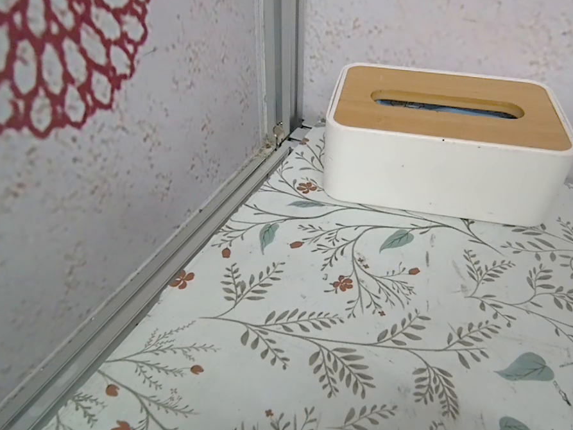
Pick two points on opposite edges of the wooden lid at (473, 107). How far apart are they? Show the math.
Real span ≈ 17.0 cm
Endpoints: (340, 92), (561, 118)
Apparent span = sqrt((561 - 340)^2 + (118 - 92)^2) = 223 px
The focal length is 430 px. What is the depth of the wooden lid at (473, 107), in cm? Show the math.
Distance = focal length * real span / apparent span = 430 * 17.0 / 223 = 32.8 cm
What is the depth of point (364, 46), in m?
0.414
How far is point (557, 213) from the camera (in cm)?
33.3
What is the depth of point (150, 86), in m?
0.313
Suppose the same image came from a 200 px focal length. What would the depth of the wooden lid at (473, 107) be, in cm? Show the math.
Distance = focal length * real span / apparent span = 200 * 17.0 / 223 = 15.2 cm
